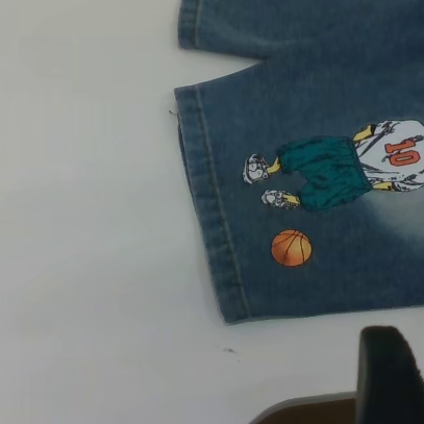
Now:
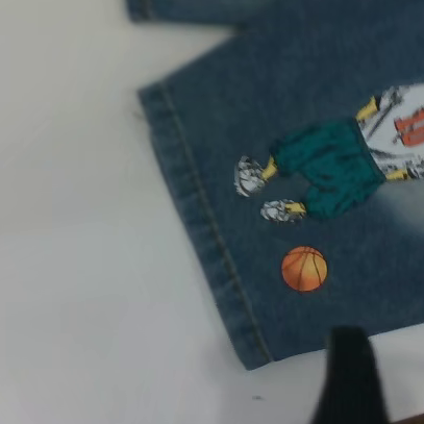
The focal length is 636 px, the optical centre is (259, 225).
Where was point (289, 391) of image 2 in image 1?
[261, 344]
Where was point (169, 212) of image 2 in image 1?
[182, 188]
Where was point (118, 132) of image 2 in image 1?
[151, 125]
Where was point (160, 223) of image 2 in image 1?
[173, 196]
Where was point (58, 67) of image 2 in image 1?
[114, 73]
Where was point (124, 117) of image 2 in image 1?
[159, 114]
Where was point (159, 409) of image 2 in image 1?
[140, 347]
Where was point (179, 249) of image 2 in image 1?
[185, 218]
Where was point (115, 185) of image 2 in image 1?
[140, 164]
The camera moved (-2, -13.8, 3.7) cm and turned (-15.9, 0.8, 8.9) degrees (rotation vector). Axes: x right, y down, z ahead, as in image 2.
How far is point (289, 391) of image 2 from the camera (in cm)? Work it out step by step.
Match in image 1: (261, 344)
Lens distortion: small
Corrected for the turn = (261, 344) rotated by (15.9, -0.8, -8.9) degrees = (257, 166)
Shift in y = 166 - 391 = -225 px
Pixels from centre = 166 - 225 = -59 px
Depth = (focal length * move down - pixels from centre * move ahead) / shift = (636 * (-13.8) - (-59) * 3.7) / (-225) = (-8776.8 - (-218.3)) / (-225) = -8558.5 / (-225) = 38.0 cm
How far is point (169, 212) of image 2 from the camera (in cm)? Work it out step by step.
Match in image 1: (182, 188)
Lens distortion: small
Corrected for the turn = (182, 188) rotated by (15.9, -0.8, -8.9) degrees = (149, 18)
Shift in y = 18 - 212 = -194 px
Pixels from centre = 18 - 225 = -207 px
Depth = (focal length * move down - pixels from centre * move ahead) / shift = (636 * (-13.8) - (-207) * 3.7) / (-194) = (-8776.8 - (-765.9)) / (-194) = -8010.9 / (-194) = 41.3 cm
